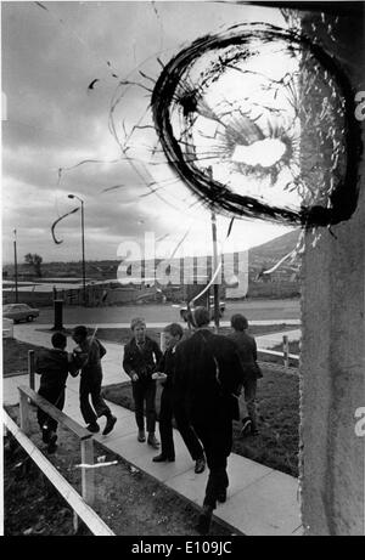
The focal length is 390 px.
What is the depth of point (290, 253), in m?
2.56
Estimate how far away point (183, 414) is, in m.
3.17
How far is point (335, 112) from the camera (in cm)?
247.1
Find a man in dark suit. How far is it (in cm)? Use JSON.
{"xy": [209, 400], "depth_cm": 301.9}
